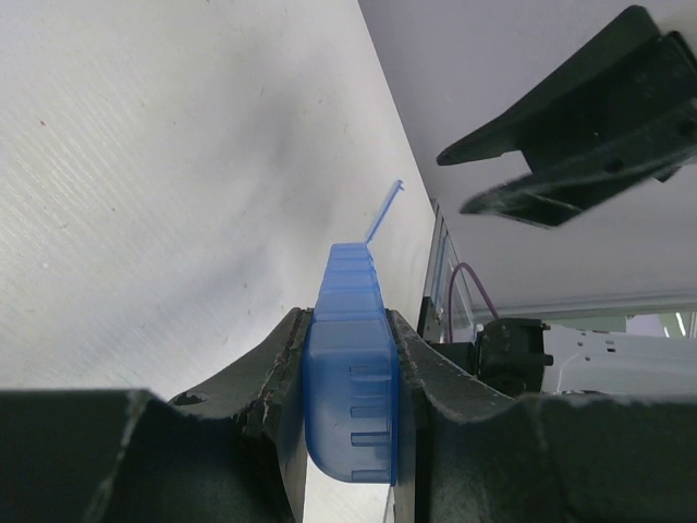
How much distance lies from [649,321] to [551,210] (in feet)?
2.229

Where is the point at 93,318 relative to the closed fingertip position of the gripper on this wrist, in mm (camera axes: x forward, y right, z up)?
(25, -106, -4)

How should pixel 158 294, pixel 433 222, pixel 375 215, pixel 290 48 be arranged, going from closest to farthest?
pixel 158 294 → pixel 290 48 → pixel 375 215 → pixel 433 222

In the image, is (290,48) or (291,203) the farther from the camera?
(290,48)

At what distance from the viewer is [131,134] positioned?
0.662ft

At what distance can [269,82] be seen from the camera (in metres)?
0.312

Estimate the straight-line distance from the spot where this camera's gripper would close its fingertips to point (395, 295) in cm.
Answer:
35.0

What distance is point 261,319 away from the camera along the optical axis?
0.893 ft

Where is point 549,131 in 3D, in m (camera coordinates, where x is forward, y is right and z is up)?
(0.261, 0.123, 0.083)

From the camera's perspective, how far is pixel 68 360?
0.538 ft

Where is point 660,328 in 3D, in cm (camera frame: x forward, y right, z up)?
(77.8, 57.4, -11.6)

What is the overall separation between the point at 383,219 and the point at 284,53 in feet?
0.690

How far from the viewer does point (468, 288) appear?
853 mm

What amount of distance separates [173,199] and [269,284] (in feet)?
0.289

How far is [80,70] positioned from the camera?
0.182 m

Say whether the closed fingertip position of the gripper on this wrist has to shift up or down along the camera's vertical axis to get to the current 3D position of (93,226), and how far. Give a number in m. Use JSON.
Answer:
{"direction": "up", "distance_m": 0.035}

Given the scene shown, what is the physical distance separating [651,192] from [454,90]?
336 millimetres

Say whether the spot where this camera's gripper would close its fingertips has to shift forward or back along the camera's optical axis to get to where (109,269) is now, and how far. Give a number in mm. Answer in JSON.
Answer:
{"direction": "forward", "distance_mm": 35}

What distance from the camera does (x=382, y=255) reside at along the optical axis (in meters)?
0.471

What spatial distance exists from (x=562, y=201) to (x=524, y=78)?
0.385m

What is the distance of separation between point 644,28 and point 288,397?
0.820 ft

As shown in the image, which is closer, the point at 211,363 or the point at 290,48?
the point at 211,363

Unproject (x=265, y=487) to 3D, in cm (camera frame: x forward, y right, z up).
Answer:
(6.9, -1.4, -3.6)

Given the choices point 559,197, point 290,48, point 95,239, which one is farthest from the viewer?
point 290,48

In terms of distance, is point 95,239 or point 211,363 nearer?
point 95,239

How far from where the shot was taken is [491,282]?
0.841 metres

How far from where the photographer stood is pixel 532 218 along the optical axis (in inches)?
10.65
